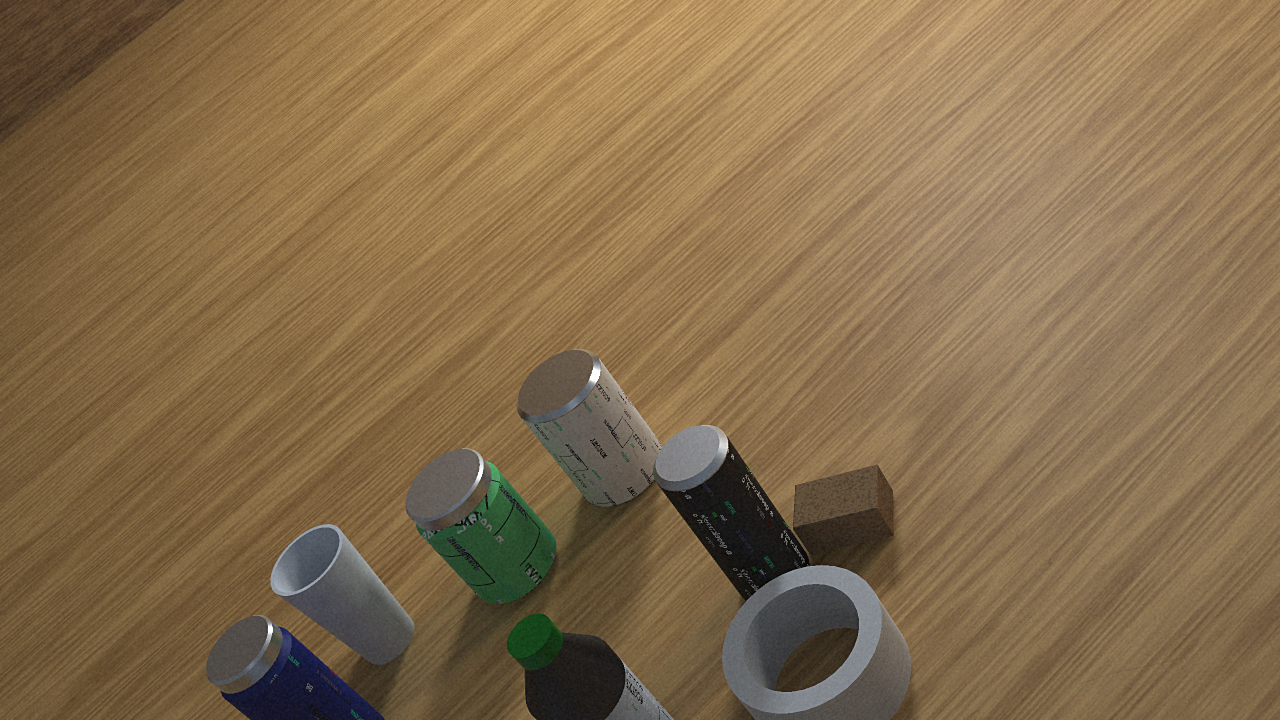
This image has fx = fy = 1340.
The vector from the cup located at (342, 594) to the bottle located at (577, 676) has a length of 0.294m.
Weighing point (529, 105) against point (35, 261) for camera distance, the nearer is point (529, 105).
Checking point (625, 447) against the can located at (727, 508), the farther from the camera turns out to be point (625, 447).
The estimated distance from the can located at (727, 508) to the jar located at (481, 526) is 0.223m.
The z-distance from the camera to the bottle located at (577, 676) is 0.770m.
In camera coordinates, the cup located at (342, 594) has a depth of 0.998m.
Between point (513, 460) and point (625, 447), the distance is 0.173m.
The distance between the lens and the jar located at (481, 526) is 0.976m.
